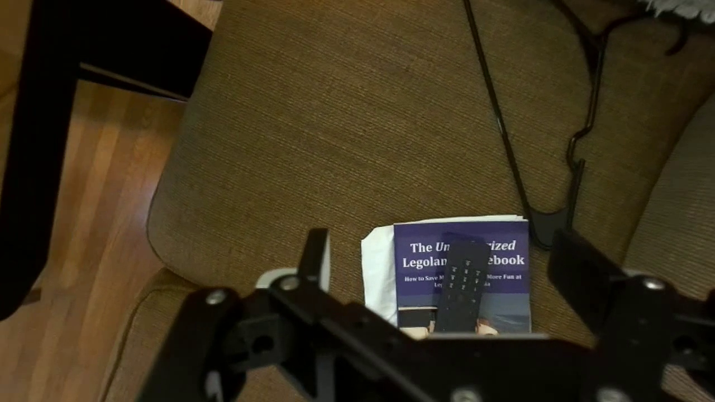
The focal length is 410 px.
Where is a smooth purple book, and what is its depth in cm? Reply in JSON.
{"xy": [421, 273], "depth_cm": 48.6}
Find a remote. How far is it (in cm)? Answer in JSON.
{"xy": [463, 290], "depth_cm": 46.2}
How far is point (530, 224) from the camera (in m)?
0.48
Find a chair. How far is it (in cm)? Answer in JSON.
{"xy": [334, 140], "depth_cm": 50.3}
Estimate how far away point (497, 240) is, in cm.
47.7
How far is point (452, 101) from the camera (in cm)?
48.8
